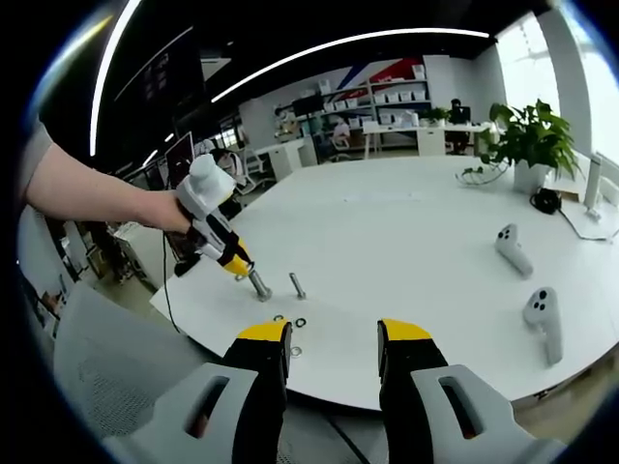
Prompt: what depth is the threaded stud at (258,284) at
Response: I'd estimate 0.366 m.

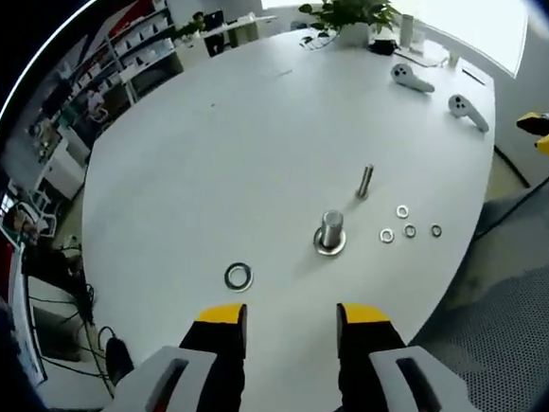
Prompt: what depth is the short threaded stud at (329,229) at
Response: I'd estimate 0.175 m.

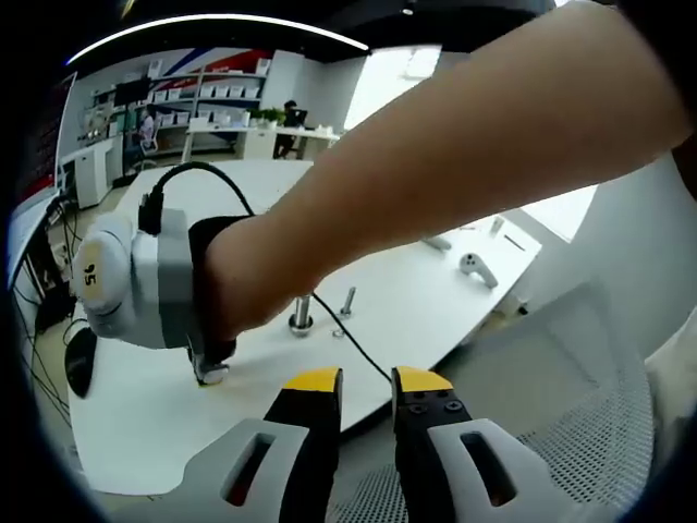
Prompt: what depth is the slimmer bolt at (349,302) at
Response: I'd estimate 0.370 m.

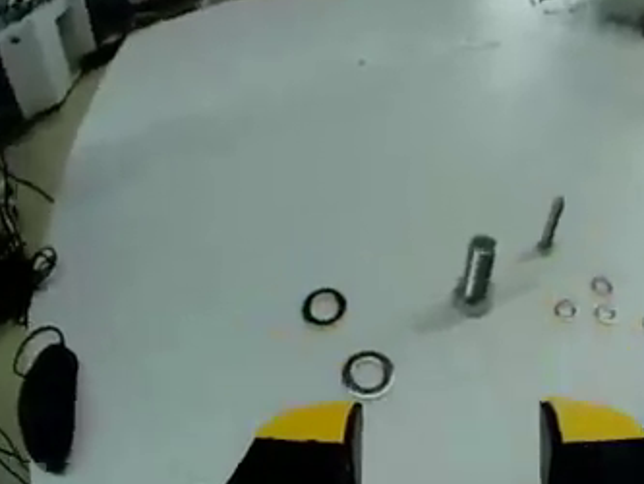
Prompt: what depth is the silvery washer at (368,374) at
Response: I'd estimate 0.276 m.

